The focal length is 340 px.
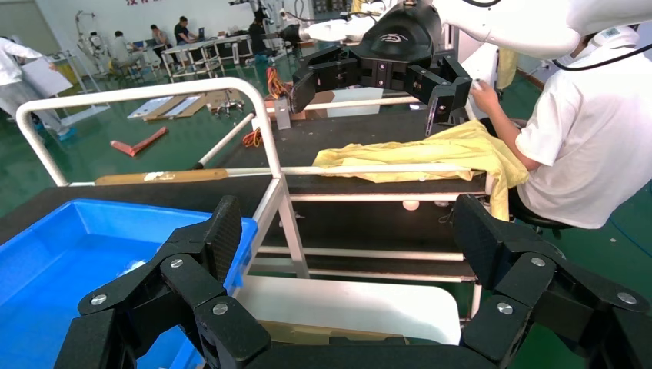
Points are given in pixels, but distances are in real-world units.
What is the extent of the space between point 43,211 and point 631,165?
5.182 feet

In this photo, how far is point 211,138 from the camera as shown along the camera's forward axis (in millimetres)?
3985

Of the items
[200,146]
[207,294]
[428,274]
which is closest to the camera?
[207,294]

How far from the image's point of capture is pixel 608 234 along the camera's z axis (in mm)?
1786

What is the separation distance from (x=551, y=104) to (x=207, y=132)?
384.4cm

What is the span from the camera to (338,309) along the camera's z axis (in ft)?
2.425

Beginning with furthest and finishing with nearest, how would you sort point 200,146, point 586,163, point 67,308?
point 200,146, point 586,163, point 67,308

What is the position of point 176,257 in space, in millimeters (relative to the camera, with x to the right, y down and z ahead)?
(-49, 23, 109)

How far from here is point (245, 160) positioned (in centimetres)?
141.7

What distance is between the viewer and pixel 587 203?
1.078m

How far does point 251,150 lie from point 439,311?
1.050m

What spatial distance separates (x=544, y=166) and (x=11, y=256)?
1.339 m

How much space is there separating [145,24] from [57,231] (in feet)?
21.538

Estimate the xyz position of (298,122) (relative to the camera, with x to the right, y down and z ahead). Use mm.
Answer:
(-146, -343, 1744)

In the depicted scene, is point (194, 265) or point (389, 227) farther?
point (389, 227)

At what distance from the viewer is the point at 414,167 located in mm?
1085

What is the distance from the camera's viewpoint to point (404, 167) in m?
1.092

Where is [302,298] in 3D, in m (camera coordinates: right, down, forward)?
(-0.055, 0.252, 0.766)

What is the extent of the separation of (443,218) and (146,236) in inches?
49.01

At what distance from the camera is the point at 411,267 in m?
1.340

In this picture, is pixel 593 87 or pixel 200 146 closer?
pixel 593 87

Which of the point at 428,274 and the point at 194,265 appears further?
the point at 428,274

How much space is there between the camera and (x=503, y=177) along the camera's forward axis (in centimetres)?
101.9
